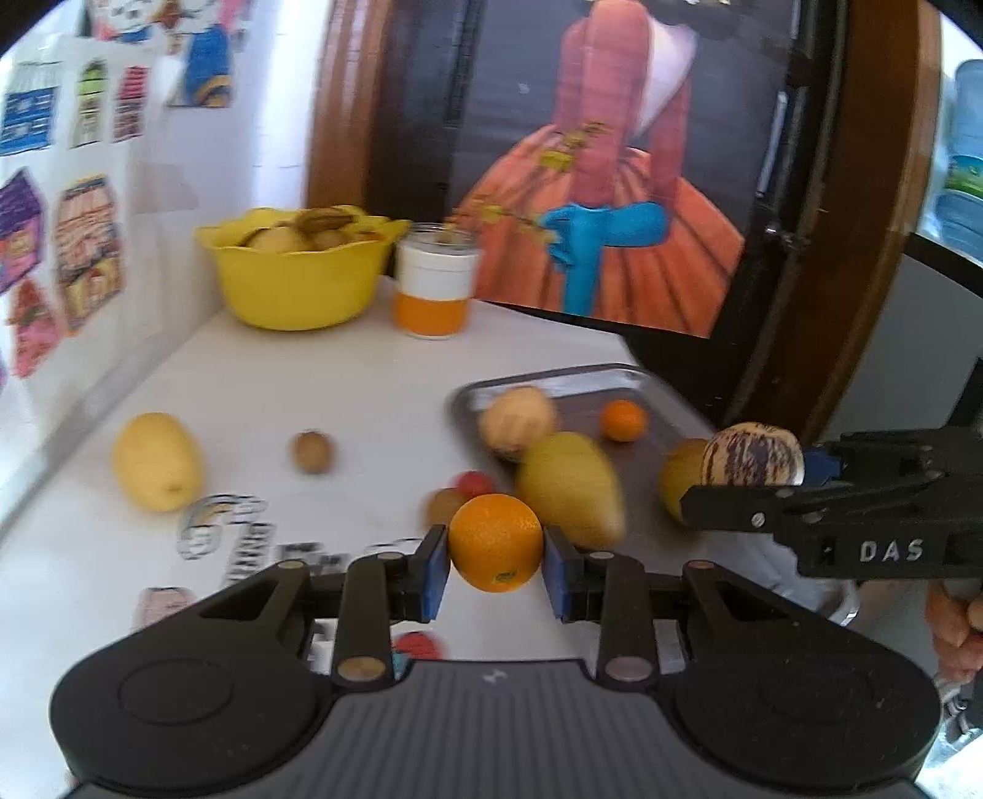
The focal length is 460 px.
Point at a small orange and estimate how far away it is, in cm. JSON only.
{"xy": [622, 420], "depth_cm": 33.2}
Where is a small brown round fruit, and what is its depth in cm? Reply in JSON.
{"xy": [312, 447], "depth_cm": 25.9}
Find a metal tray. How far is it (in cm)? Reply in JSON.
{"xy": [663, 544], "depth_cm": 26.6}
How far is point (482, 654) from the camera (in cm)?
19.2
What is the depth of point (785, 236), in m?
0.73
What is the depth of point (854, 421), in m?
0.60
